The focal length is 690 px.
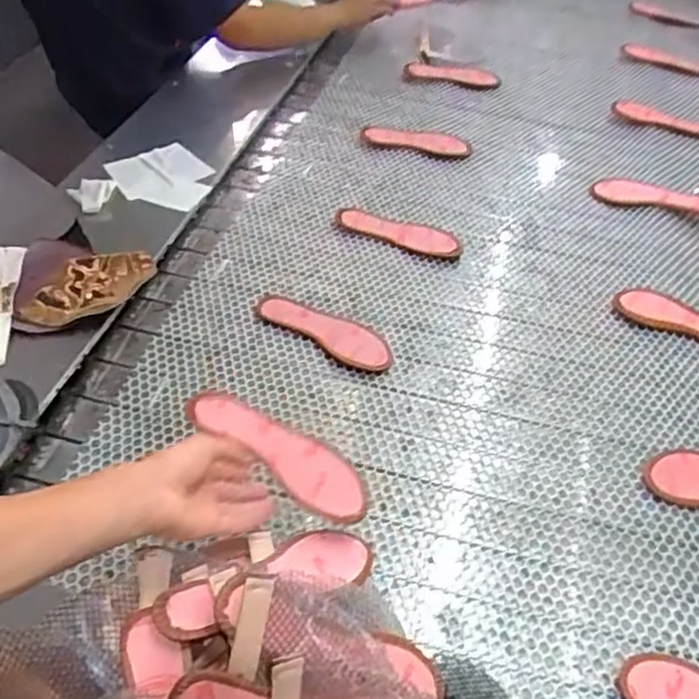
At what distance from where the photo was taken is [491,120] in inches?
58.98

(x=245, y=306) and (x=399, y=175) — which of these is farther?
(x=399, y=175)

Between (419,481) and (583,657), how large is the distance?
268 mm

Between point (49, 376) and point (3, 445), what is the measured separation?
13.4 cm

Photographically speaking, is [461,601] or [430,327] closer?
[461,601]

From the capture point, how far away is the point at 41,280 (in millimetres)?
993

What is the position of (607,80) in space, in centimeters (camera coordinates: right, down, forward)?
(63.1, -65.6, 167.4)

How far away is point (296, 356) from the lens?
39.01 inches

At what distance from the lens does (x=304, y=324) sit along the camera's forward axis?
1.022 m

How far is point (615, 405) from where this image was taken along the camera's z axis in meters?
0.963

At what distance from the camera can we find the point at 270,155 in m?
1.310

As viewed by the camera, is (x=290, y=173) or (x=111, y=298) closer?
(x=111, y=298)

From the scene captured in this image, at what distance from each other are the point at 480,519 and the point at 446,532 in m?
0.045

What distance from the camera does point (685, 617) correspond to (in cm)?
76.7

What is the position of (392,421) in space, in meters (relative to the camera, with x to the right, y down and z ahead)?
(0.058, 0.098, 0.927)

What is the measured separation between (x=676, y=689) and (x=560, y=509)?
0.222 metres

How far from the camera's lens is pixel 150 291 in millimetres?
1046

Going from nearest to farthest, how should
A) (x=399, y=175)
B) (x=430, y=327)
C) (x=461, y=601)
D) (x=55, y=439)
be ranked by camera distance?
(x=461, y=601) → (x=55, y=439) → (x=430, y=327) → (x=399, y=175)

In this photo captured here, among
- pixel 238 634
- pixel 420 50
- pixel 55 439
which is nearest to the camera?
pixel 238 634

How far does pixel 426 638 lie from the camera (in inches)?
29.29

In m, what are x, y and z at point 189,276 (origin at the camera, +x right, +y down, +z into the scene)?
(-0.253, -0.115, 1.080)

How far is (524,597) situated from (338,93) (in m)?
1.143

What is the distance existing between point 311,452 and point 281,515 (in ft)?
0.381
